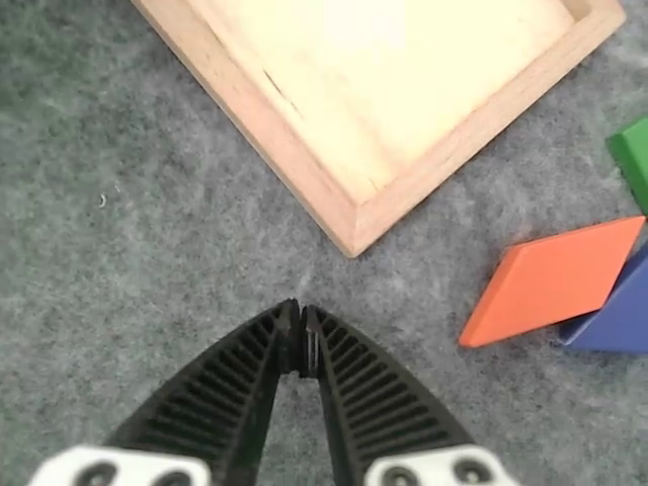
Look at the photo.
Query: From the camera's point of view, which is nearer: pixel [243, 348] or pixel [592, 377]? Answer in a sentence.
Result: In this photo, of pixel [243, 348] and pixel [592, 377], the one closer to the camera is pixel [243, 348].
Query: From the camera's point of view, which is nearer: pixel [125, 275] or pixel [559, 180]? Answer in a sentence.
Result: In this photo, of pixel [125, 275] and pixel [559, 180], the one closer to the camera is pixel [125, 275].
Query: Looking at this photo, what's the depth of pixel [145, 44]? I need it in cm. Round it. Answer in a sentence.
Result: As far as I can tell, pixel [145, 44] is 13 cm from the camera.
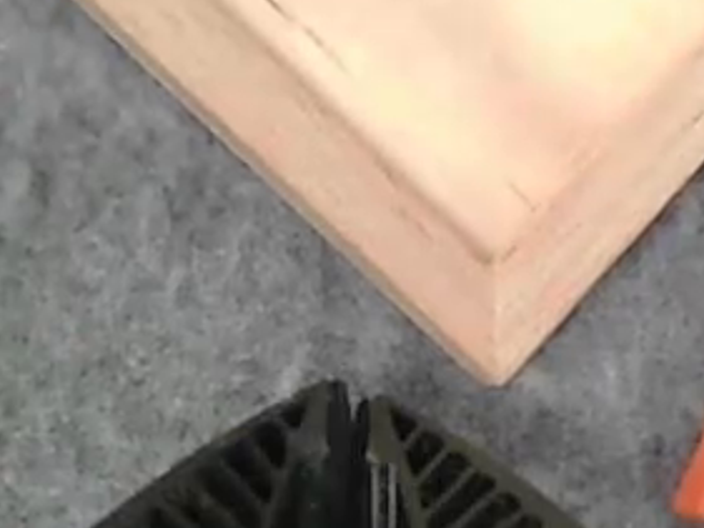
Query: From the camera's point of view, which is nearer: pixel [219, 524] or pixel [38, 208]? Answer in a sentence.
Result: In this photo, of pixel [219, 524] and pixel [38, 208], the one closer to the camera is pixel [219, 524].
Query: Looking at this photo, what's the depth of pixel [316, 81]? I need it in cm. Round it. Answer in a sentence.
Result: As far as I can tell, pixel [316, 81] is 14 cm from the camera.
